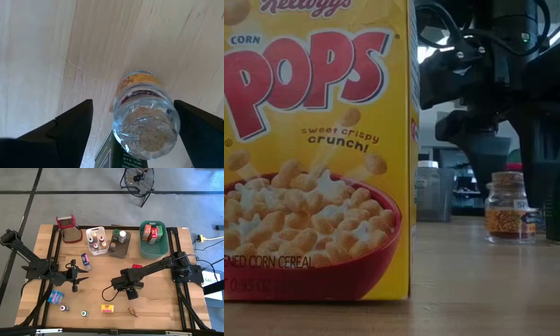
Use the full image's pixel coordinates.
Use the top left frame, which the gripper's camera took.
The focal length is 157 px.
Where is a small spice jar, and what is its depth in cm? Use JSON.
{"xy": [145, 116], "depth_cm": 8.0}
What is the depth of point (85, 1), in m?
0.114
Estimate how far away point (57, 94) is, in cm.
14.1
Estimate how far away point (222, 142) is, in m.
0.062
